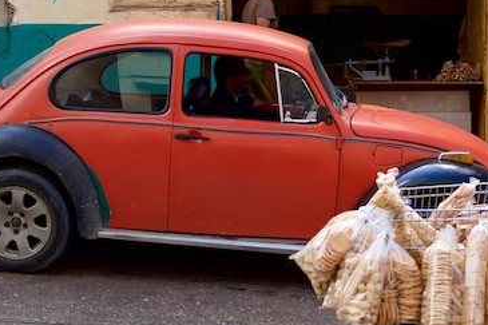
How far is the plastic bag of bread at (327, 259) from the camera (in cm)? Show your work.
Edges: (362, 211), (315, 295)
Actual span ≈ 36.7 cm
Span in pixels = √((362 − 315)² + (295 − 211)²) = 96 px
Focal length ≈ 990 px
Depth = focal length × actual span / span in pixels = 990 × 36.7 / 96 = 378.5 cm
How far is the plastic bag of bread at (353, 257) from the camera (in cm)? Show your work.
Edges: (390, 213), (322, 305)
Actual span ≈ 43.3 cm
Span in pixels = √((390 − 322)² + (305 − 213)²) = 114 px
Depth = focal length × actual span / span in pixels = 990 × 43.3 / 114 = 376.0 cm
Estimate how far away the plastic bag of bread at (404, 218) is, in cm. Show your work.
Edges: (377, 175), (425, 248)
Actual span ≈ 33.7 cm
Span in pixels = √((425 − 377)² + (248 − 175)²) = 87 px
Depth = focal length × actual span / span in pixels = 990 × 33.7 / 87 = 383.5 cm
